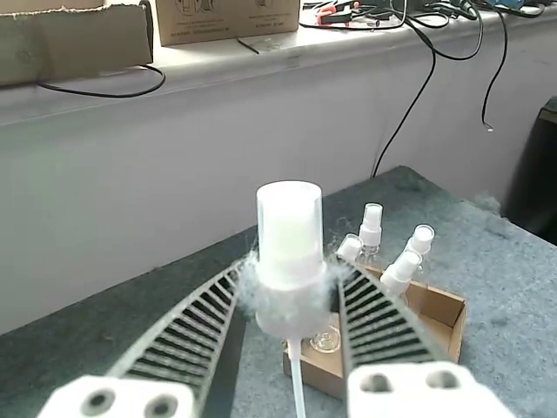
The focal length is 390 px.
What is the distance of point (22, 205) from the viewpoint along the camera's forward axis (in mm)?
389

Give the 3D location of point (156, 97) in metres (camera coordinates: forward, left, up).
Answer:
(0.420, 0.130, 0.117)

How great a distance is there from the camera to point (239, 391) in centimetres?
39.1

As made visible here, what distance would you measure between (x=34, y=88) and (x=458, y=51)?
0.645 meters

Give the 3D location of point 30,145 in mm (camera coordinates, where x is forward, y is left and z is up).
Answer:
(369, 232, 57)

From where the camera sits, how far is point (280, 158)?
22.57 inches

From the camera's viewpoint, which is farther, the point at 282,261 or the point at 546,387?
the point at 546,387

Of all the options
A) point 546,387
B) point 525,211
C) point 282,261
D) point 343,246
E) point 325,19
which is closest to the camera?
point 282,261

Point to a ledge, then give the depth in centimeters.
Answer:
(175, 52), 41.8 centimeters

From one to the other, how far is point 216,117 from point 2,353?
34.9 cm

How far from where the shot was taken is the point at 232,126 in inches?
19.51

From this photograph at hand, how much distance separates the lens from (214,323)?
0.343 ft

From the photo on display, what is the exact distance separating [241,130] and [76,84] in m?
0.210

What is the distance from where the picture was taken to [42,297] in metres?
0.448

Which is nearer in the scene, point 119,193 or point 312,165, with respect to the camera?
point 119,193

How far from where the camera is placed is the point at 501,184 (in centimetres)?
110.1

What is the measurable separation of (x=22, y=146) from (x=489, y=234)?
617 mm

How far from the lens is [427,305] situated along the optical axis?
461 millimetres
